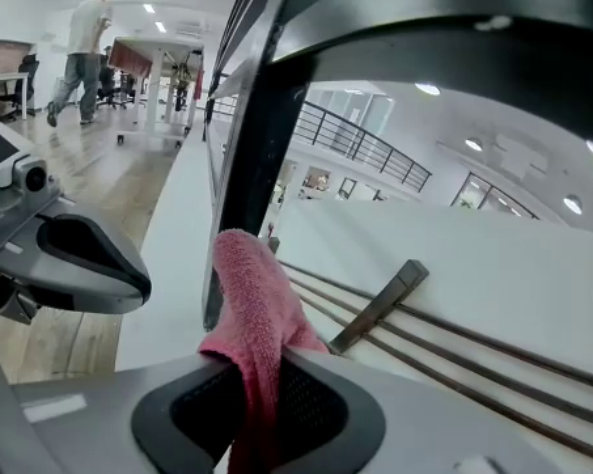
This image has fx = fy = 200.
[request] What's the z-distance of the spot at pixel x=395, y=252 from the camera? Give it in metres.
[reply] 1.467
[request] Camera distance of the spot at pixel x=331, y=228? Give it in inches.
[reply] 84.6
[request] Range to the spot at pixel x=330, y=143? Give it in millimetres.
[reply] 4979
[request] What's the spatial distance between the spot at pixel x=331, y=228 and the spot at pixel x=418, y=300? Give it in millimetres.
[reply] 1142
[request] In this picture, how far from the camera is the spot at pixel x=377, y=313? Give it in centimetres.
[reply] 140.0
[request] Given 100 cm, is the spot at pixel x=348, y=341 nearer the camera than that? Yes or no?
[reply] No
